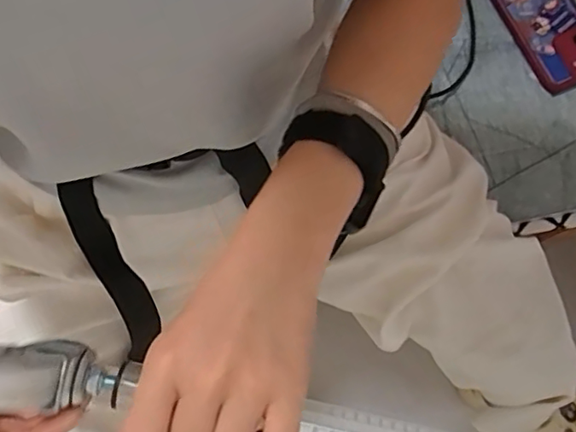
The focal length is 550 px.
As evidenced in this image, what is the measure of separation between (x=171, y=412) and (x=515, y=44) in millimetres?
554

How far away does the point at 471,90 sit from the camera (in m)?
0.610

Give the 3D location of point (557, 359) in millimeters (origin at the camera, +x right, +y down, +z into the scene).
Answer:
(249, 133, 501)

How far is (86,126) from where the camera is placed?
30.4cm

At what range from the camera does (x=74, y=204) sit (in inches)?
16.93

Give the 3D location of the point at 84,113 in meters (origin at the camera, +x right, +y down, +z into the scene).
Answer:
(-0.108, -0.054, 0.293)

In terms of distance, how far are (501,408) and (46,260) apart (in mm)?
586

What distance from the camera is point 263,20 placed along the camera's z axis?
25.3cm

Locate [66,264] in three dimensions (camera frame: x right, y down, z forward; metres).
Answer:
(-0.191, 0.042, 0.470)

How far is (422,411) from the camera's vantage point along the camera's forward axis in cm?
96.8

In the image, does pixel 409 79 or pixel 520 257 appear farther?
pixel 520 257

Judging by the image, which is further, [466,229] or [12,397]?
[466,229]

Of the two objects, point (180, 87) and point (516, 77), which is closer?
point (180, 87)

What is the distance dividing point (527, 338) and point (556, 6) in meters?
0.366

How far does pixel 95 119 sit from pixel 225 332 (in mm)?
142

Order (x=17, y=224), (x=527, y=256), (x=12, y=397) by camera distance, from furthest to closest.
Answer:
(x=527, y=256) → (x=17, y=224) → (x=12, y=397)

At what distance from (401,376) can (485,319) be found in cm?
55.2

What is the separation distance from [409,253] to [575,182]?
231mm

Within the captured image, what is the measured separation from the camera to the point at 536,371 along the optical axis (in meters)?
0.495

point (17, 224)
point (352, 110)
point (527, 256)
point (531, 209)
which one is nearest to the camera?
point (352, 110)

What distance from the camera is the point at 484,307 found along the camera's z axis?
1.605 ft

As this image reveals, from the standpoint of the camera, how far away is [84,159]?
330 millimetres
